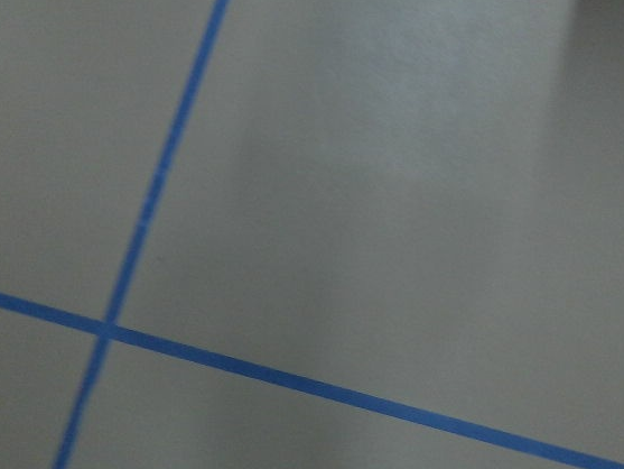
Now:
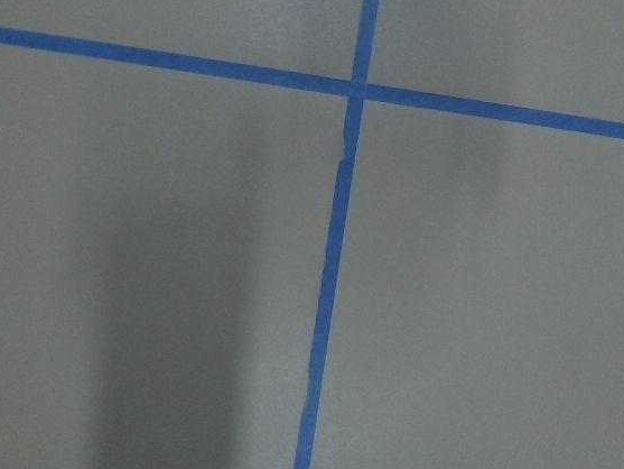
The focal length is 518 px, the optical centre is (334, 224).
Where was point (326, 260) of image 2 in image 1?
out of view
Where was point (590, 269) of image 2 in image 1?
out of view
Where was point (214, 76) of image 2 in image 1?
[548, 460]
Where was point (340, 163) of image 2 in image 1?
out of view
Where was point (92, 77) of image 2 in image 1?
[439, 451]
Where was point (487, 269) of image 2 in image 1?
out of view
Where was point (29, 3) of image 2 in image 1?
[390, 376]
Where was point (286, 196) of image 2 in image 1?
out of view
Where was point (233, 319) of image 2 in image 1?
out of view
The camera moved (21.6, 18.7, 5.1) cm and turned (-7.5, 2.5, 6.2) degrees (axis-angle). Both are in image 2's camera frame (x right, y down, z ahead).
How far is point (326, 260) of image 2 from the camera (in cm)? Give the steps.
Same point in image 1: out of view, so can't triangulate
Depth by eye ≈ 32.4 cm
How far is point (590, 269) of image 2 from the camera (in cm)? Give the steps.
Same point in image 1: out of view, so can't triangulate
Depth by eye ≈ 33.1 cm
